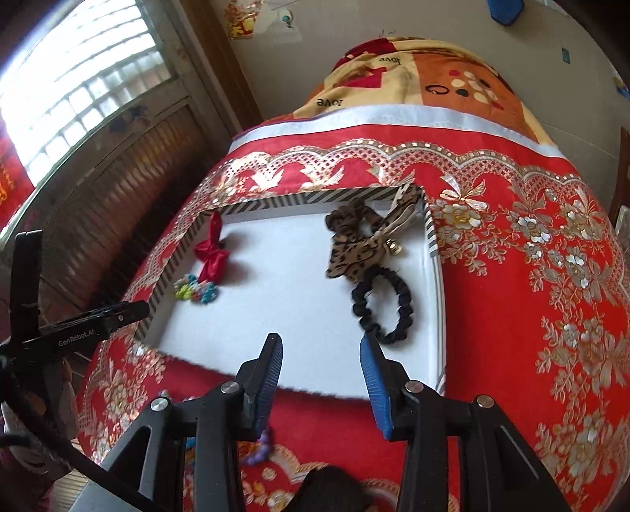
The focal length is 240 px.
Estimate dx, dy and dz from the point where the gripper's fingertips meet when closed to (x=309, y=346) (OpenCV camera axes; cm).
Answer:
(-0.8, 2.4, 8.7)

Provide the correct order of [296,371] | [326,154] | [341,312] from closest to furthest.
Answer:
[296,371] → [341,312] → [326,154]

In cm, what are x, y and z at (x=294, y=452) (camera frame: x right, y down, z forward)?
(-1.9, 14.3, 16.4)

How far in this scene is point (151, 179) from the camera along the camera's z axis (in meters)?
0.481

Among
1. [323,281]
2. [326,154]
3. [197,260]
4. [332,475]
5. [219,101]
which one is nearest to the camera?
[332,475]

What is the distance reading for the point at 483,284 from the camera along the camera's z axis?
7.92 inches

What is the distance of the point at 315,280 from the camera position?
10.09 inches

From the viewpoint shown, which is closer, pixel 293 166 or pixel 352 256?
pixel 352 256

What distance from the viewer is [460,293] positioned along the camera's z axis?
0.672ft

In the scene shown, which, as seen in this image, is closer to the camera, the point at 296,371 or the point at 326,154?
the point at 296,371

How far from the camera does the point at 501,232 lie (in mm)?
226

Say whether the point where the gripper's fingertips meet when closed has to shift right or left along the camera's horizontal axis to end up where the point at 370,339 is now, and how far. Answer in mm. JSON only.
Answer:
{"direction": "right", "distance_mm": 24}

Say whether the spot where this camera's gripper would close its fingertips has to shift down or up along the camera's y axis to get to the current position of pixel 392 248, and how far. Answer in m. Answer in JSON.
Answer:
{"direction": "up", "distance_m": 0.069}

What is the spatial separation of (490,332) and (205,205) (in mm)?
506

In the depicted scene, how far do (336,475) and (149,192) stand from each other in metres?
0.677

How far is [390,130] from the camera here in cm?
32.5

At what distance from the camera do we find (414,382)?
0.078 meters

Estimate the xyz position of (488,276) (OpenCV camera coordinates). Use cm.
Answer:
(17.6, -0.4, 20.4)

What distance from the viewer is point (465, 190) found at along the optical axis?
0.274m

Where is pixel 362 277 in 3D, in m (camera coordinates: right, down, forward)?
(0.042, -0.002, 0.218)

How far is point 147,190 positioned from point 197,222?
1.021ft

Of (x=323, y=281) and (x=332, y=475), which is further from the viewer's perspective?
(x=323, y=281)

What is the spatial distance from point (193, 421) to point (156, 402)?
0.052 feet

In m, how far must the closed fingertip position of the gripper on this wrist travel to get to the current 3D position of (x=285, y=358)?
0.098

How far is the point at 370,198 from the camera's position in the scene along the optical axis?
279 millimetres

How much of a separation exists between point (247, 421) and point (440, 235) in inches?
10.38

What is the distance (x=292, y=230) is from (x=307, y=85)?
2.012 ft
